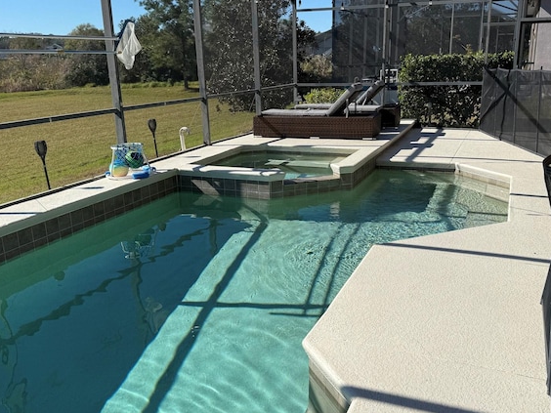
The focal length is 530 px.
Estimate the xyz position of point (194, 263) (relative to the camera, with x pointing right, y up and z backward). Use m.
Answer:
(-0.73, -0.52, -4.79)

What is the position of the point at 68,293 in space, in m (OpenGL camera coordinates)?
(-1.68, -0.71, -4.30)

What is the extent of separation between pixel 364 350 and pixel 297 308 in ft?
3.68

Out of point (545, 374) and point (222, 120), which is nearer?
point (545, 374)

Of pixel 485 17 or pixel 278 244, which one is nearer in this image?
pixel 278 244

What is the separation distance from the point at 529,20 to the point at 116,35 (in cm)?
1119

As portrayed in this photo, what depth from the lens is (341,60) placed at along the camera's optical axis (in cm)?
1462

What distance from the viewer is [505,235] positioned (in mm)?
4399

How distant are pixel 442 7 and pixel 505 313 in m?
11.9

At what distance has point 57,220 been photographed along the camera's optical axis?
5.27 metres

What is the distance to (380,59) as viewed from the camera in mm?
14071

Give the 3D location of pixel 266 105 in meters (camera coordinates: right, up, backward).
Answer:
(-0.26, 2.81, -14.69)

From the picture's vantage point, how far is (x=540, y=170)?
23.0 ft

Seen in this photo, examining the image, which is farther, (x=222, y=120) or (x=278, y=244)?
(x=222, y=120)

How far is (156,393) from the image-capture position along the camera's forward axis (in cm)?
289

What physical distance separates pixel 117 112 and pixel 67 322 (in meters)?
3.58

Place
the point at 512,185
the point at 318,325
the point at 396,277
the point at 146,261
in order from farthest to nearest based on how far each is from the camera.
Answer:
1. the point at 512,185
2. the point at 146,261
3. the point at 396,277
4. the point at 318,325

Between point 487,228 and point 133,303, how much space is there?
3.06 m

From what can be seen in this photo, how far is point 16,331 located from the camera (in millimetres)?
3737

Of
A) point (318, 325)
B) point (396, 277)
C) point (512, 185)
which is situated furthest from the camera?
point (512, 185)

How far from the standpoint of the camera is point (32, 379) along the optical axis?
311 cm

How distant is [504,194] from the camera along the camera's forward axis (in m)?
6.57

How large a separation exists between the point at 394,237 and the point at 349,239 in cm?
45
